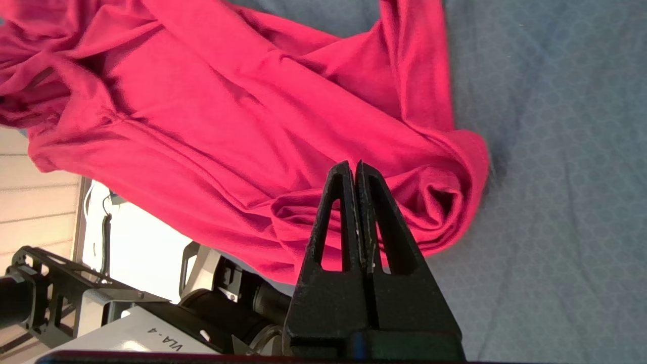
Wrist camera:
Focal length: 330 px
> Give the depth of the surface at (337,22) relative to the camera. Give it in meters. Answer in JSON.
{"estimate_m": 0.233}
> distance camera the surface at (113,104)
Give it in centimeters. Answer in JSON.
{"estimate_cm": 33.3}
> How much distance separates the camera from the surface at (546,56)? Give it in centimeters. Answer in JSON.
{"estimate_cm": 17.3}
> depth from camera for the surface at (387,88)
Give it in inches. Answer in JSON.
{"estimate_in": 8.3}
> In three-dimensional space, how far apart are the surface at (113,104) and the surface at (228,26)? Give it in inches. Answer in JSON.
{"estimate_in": 6.7}
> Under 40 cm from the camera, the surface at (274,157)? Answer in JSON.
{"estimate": true}
